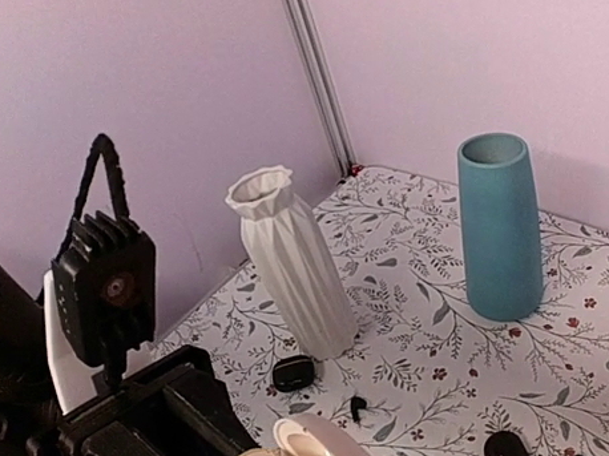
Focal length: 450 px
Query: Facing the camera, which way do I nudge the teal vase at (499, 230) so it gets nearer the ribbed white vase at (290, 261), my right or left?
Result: Right
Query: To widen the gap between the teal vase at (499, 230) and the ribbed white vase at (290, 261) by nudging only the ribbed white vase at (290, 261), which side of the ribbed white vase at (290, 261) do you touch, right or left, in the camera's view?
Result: Right
